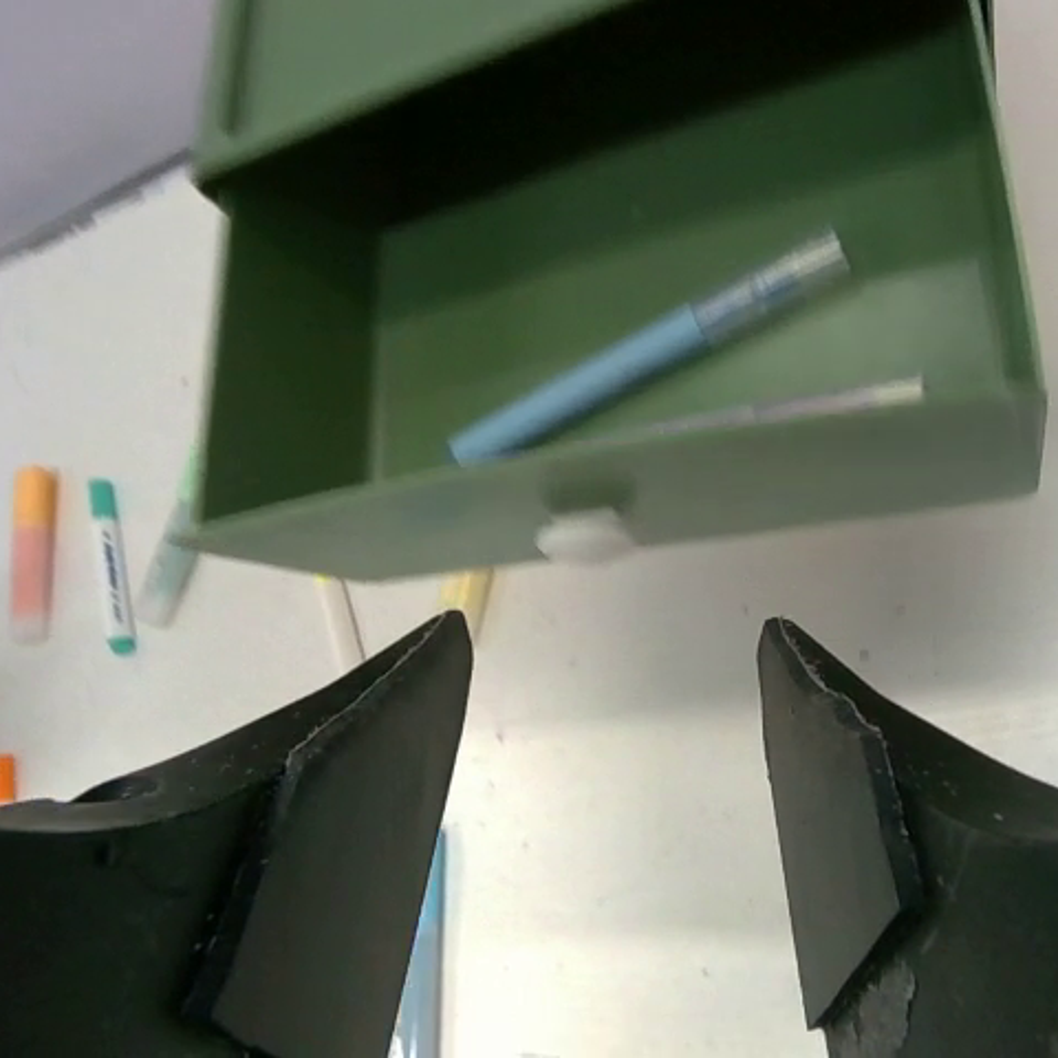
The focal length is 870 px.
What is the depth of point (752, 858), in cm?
33.2
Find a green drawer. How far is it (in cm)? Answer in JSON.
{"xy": [444, 247], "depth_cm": 26.6}
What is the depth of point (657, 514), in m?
0.188
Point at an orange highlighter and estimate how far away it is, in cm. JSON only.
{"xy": [34, 501], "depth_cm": 56.0}
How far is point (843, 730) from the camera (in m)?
0.094
